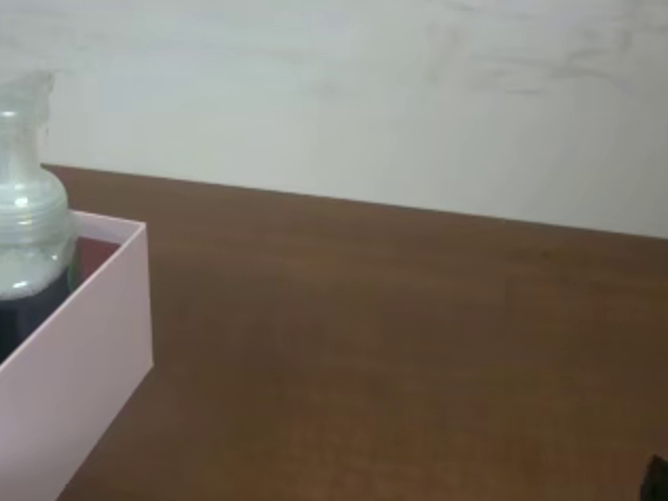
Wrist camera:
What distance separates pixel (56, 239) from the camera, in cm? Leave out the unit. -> 29.9
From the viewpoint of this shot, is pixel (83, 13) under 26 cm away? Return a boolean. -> false
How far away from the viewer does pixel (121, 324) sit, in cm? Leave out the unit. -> 33.4
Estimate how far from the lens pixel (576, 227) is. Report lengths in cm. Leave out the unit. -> 61.7
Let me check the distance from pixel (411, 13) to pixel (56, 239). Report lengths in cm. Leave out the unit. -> 36.6
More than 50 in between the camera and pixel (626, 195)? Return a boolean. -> false
